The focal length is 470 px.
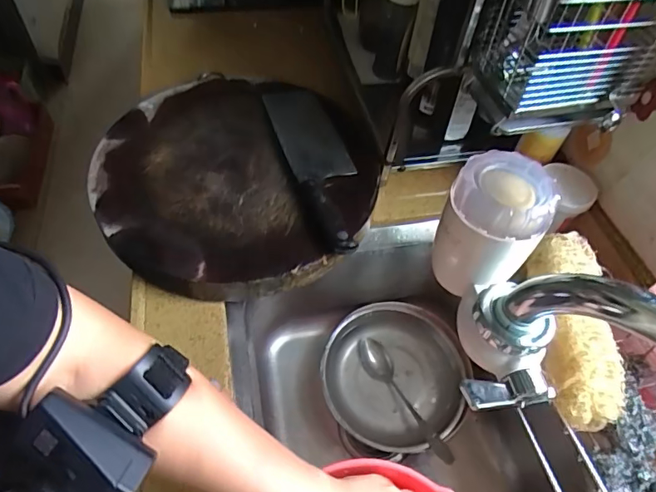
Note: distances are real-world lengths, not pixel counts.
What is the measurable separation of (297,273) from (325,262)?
0.038 meters

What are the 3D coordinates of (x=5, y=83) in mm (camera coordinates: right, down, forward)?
(-1032, -522, 1471)

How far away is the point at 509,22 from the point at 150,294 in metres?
0.477

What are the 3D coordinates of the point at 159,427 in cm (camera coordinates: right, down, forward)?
(-10.2, 10.9, 29.0)

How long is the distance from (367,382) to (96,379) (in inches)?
18.59

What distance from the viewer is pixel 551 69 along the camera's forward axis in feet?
1.425

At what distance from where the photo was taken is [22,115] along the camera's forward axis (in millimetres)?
1486

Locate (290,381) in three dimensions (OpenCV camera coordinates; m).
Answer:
(-0.056, 0.198, 0.708)

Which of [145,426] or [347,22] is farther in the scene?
[347,22]

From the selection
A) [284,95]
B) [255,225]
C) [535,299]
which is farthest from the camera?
[284,95]

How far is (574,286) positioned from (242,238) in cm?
35.9

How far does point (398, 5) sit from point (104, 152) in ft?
1.451

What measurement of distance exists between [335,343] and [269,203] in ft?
0.801

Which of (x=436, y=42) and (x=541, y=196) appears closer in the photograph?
(x=541, y=196)

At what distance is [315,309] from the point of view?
0.716 meters

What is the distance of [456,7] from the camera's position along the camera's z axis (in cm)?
54.9

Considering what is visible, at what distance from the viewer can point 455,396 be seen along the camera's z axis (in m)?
0.653

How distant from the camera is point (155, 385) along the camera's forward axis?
29.1 cm

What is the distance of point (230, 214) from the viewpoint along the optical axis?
21.64 inches

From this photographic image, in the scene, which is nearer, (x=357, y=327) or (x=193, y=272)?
(x=193, y=272)

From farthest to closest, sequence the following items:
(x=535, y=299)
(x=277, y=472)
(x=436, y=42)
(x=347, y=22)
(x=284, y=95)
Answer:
(x=347, y=22) > (x=284, y=95) > (x=436, y=42) > (x=277, y=472) > (x=535, y=299)

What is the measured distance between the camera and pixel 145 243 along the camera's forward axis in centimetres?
51.2

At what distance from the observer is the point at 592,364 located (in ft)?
1.222
